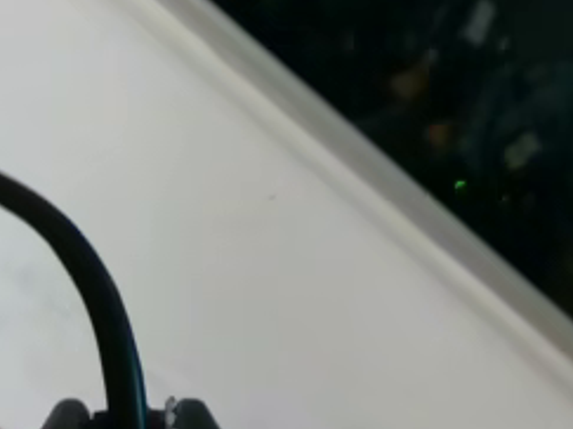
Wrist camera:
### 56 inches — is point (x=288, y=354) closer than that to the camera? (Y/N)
Y

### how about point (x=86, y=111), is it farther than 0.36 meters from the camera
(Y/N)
Y

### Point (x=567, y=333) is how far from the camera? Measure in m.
0.608 meters

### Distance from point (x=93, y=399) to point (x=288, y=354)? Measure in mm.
162 millimeters

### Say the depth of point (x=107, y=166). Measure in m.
0.496 meters

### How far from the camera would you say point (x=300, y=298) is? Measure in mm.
550 millimeters

